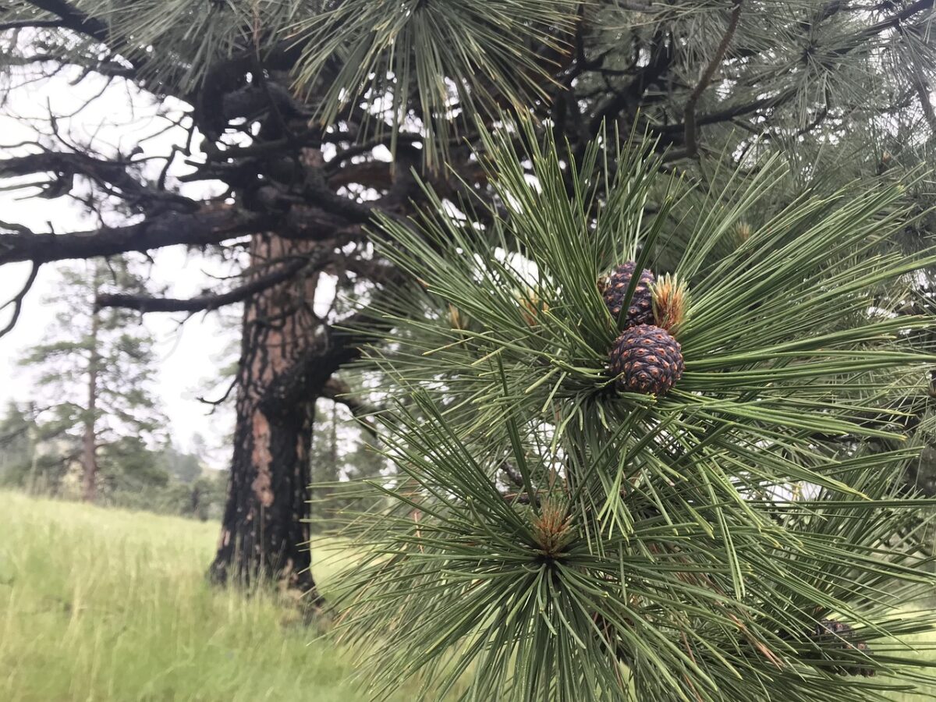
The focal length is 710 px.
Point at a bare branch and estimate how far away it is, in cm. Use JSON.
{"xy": [203, 299], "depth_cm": 449.3}
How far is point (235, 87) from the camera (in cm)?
451.6
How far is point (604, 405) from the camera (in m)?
1.643
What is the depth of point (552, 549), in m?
1.588
